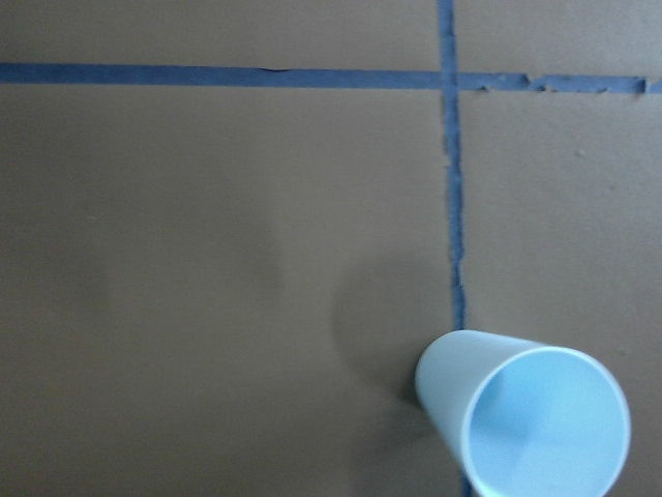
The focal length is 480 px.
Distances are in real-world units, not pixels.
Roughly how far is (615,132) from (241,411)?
27.2 centimetres

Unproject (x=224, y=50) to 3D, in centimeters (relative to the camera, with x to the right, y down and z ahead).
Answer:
(-5.5, -10.5, 25.0)

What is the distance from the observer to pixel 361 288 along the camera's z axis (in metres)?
0.269

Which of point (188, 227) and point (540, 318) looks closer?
point (188, 227)

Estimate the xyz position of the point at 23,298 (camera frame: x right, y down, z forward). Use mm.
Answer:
(-156, 24, 242)

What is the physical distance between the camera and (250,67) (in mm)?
252

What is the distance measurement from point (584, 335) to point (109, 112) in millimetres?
297

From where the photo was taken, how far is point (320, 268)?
0.868ft

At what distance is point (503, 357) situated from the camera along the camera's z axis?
202 mm

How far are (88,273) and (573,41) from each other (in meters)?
0.299

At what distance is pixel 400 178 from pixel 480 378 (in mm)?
118

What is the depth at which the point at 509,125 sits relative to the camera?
10.89 inches

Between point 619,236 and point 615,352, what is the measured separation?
0.071m

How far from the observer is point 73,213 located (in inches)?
9.59

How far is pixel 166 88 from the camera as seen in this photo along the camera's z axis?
9.71 inches

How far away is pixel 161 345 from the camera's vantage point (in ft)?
0.833

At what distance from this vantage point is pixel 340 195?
264 mm

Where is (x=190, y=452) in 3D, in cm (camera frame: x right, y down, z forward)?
(-7.6, 10.8, 25.8)

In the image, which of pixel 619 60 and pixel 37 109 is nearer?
pixel 37 109

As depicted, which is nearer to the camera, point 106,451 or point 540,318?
point 106,451

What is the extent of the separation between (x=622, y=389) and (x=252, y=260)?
0.241 metres
